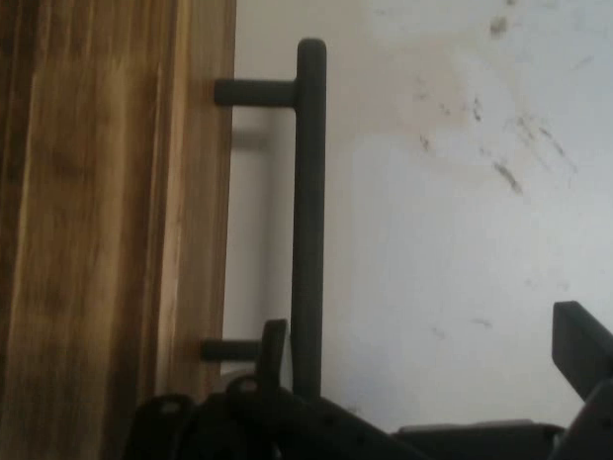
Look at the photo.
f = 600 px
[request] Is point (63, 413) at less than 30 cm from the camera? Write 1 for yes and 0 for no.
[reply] 1
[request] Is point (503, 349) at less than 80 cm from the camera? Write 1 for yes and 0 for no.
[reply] 1
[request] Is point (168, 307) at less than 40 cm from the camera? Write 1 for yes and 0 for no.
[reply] 1
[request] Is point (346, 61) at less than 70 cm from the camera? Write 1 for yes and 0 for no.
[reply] 1
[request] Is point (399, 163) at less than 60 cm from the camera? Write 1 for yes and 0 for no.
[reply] 1
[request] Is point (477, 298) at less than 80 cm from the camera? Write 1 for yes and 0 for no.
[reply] 1
